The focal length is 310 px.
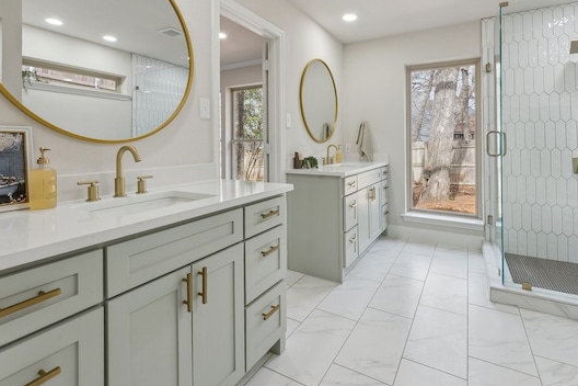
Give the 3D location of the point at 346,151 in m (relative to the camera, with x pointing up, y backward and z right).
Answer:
(0.51, -3.85, 0.71)

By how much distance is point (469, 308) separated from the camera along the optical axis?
2.08 metres

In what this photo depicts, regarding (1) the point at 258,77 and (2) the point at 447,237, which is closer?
(2) the point at 447,237

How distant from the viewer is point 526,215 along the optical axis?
2.87 metres

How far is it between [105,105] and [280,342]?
1412 mm

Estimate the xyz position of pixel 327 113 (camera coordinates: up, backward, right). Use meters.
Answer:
(0.89, -3.44, 0.43)

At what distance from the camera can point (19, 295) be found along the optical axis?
2.24 ft

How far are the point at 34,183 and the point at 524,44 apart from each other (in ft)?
12.1

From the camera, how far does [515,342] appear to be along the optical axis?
5.64 ft

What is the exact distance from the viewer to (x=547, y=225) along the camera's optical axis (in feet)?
9.13

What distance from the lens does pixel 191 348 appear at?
3.58 feet

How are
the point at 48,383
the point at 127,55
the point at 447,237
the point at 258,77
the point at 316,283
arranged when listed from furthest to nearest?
the point at 258,77 > the point at 447,237 > the point at 316,283 > the point at 127,55 > the point at 48,383

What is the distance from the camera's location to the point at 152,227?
915 millimetres

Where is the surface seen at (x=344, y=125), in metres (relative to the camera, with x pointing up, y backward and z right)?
(0.85, -3.88, 0.69)

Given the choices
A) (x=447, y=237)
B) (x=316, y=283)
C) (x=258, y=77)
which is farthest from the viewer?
(x=258, y=77)

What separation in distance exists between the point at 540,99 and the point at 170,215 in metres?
3.25

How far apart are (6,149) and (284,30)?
7.12 ft

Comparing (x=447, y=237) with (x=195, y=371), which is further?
(x=447, y=237)

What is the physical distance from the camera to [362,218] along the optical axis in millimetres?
2893

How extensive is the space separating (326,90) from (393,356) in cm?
265

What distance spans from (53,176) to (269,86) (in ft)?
5.90

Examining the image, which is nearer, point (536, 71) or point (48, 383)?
point (48, 383)

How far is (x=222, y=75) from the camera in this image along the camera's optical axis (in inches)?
183
